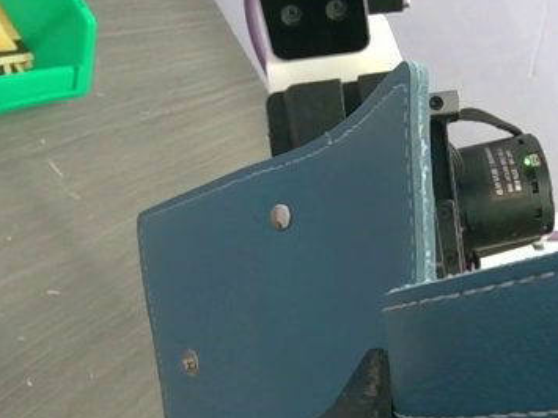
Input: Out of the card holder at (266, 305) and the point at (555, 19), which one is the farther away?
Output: point at (555, 19)
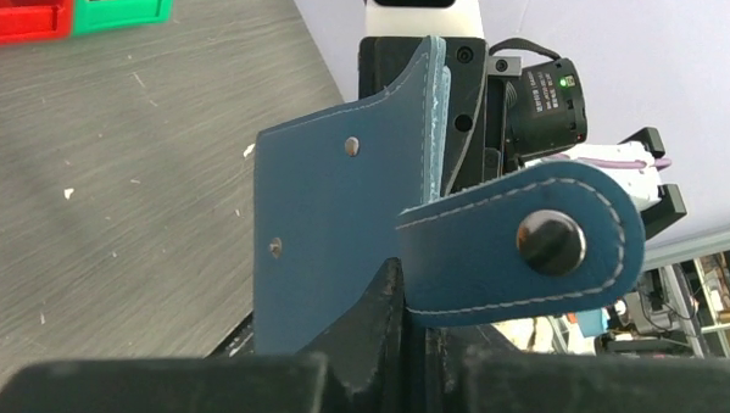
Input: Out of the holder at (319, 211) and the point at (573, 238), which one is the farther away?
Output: holder at (319, 211)
